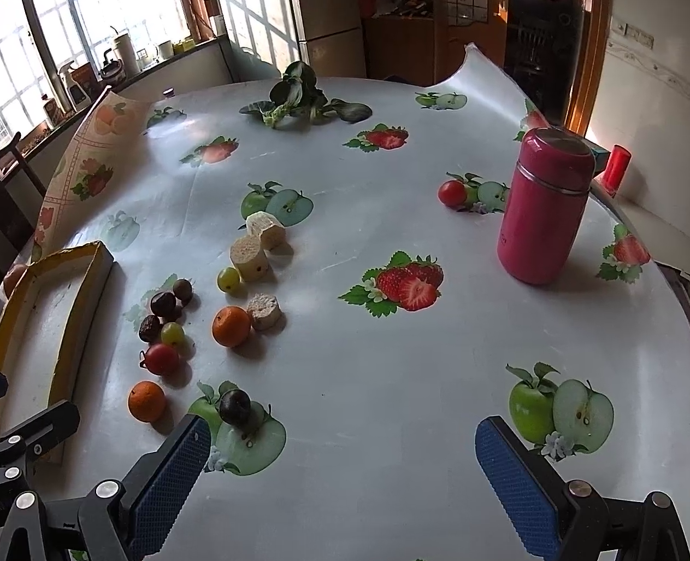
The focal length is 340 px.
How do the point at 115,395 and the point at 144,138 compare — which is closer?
the point at 115,395

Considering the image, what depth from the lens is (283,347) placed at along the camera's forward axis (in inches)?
10.87

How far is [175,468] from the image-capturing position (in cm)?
7.8

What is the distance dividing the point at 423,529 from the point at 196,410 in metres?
0.20

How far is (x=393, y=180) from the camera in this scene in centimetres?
40.5

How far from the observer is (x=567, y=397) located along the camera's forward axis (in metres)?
0.20

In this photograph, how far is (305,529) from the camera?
17.5 centimetres

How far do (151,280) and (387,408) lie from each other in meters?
0.31

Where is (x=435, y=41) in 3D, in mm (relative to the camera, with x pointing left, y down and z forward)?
(-552, -1502, 1648)

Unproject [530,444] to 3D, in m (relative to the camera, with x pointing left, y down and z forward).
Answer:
(-0.130, 0.109, 0.186)

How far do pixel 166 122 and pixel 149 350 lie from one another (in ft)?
1.59

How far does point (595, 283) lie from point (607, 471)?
177 mm

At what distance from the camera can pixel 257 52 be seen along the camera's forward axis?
1.47m

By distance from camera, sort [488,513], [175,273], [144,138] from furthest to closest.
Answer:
[144,138]
[175,273]
[488,513]

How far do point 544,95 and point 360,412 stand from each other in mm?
3184

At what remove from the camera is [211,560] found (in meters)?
0.16

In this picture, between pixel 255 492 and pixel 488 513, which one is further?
pixel 255 492

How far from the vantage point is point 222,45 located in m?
1.47

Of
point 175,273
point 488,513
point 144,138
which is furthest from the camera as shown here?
point 144,138

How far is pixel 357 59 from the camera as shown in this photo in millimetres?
1683

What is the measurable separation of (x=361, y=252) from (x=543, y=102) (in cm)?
304.4

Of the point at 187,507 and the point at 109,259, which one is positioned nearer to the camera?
the point at 187,507

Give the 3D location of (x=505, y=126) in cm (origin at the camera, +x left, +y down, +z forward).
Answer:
(-24.9, -25.0, 44.9)
